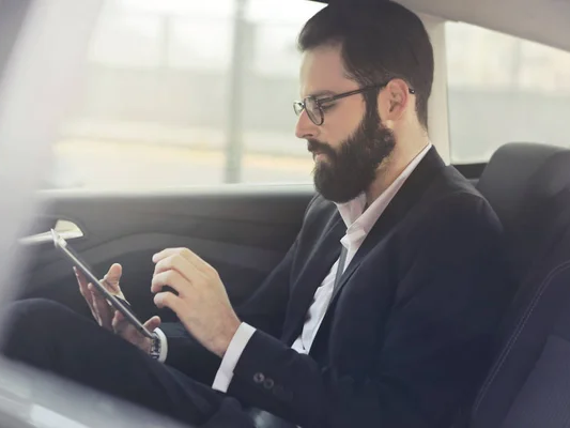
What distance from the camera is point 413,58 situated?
5.16 ft

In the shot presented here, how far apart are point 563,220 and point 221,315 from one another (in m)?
0.70

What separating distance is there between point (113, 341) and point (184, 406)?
6.1 inches

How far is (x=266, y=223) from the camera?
2276 millimetres

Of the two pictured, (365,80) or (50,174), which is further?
(365,80)

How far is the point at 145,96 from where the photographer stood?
1978mm

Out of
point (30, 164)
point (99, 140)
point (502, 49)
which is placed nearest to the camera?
point (30, 164)

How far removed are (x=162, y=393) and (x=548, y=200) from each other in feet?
2.82

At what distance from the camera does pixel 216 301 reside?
4.36ft

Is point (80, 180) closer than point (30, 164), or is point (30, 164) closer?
point (30, 164)

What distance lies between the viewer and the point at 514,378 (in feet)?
4.61

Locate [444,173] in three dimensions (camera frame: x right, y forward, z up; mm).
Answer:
(292, 1521, 74)

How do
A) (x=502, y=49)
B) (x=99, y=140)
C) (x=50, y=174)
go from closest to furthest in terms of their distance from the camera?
(x=50, y=174)
(x=99, y=140)
(x=502, y=49)

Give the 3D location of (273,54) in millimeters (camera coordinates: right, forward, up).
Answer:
(-29, 2053, 395)

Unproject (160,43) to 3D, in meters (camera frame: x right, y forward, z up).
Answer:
(-0.28, 1.90, 0.39)

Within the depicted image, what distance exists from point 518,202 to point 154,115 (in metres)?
0.88

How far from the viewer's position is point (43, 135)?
37.7 inches

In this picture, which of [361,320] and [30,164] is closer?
[30,164]

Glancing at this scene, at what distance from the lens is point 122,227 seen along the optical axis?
2122mm

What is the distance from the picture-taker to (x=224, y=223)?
2.26 m

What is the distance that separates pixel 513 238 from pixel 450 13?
23.6 inches

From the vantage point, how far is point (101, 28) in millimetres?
1061

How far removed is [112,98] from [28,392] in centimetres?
90
